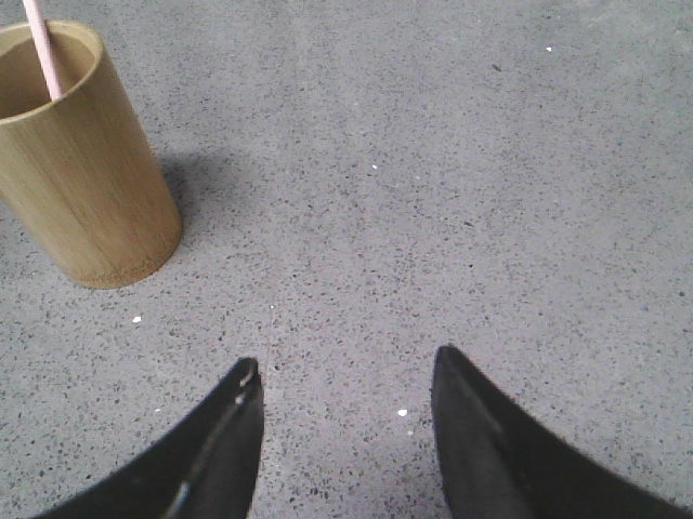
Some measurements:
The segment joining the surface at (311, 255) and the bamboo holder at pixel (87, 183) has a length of 5.2 inches.
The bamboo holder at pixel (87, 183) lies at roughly 10.2 inches from the camera.
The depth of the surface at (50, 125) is 9.1 inches.
